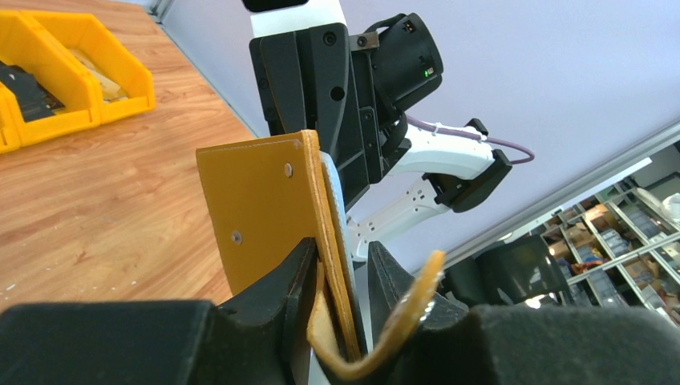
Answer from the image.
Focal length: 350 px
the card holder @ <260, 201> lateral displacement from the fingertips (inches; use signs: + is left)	1.4
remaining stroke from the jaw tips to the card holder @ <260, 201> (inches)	0.3
